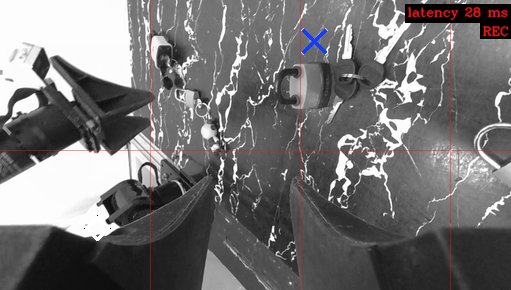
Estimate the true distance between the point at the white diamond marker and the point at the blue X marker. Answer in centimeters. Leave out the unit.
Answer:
43.2
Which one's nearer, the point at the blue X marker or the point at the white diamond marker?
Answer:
point at the blue X marker
